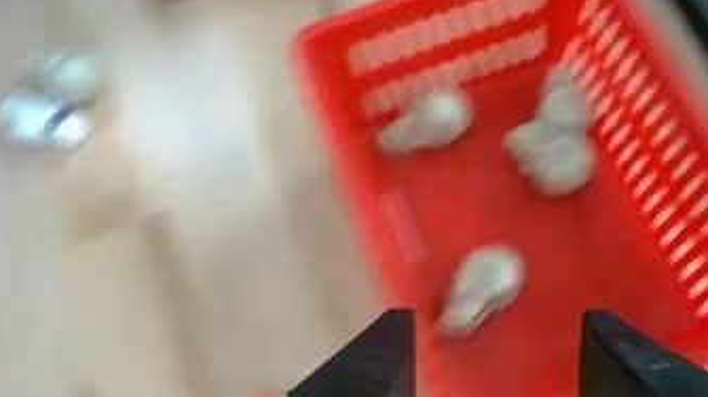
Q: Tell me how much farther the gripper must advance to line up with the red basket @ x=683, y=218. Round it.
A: 13 cm
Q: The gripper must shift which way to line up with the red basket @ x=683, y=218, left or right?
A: right
